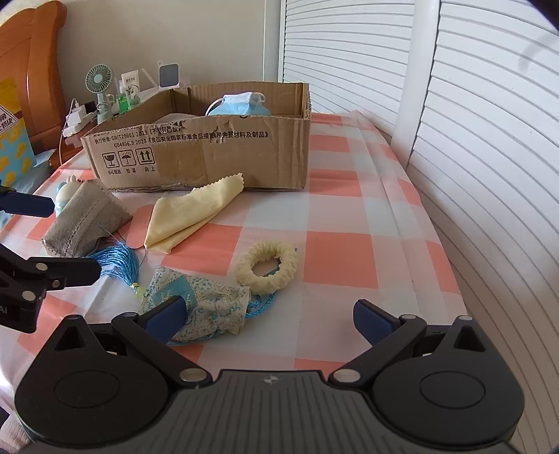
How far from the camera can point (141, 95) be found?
75.1cm

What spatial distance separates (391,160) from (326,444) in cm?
36.5

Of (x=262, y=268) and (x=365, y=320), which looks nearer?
(x=365, y=320)

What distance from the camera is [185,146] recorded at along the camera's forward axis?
0.748 feet

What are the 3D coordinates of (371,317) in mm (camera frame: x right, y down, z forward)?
(46, 36, 109)

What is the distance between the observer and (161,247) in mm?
199

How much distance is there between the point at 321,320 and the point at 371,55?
52.2 cm

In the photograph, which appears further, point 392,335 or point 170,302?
point 170,302

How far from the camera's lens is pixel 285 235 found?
0.218 m

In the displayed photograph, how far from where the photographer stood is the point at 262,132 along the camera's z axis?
21.5 centimetres

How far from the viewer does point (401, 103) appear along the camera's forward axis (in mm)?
334

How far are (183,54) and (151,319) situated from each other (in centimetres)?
105.5

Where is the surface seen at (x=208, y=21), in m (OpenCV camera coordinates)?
(-0.239, -0.832, 0.707)

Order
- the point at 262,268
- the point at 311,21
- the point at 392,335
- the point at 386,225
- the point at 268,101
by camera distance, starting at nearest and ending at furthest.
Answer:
the point at 392,335 < the point at 262,268 < the point at 386,225 < the point at 268,101 < the point at 311,21

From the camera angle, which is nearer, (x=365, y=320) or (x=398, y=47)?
(x=365, y=320)

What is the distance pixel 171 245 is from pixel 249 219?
73 mm

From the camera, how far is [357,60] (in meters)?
0.452

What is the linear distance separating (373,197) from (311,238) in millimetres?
96

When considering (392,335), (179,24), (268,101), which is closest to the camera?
(392,335)

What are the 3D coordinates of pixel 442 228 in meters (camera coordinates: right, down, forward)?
(0.250, -0.017, 0.320)

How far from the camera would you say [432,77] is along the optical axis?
258 mm

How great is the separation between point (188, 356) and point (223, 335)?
0.084ft

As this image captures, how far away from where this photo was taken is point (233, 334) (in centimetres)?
15.3
